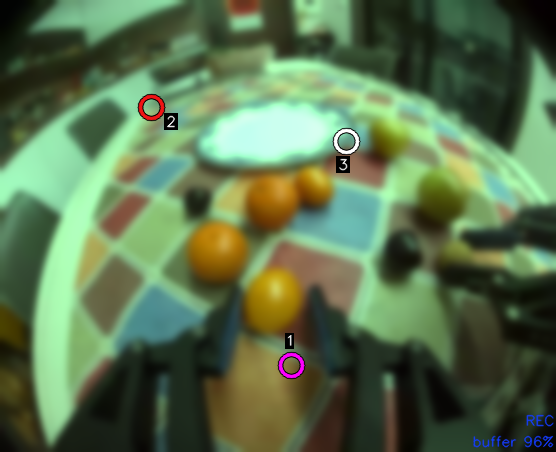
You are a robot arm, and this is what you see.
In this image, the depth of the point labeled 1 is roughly 4.2 inches.
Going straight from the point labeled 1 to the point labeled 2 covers 33.1 inches.
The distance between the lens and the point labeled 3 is 8.4 inches.
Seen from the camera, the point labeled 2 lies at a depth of 22.4 inches.
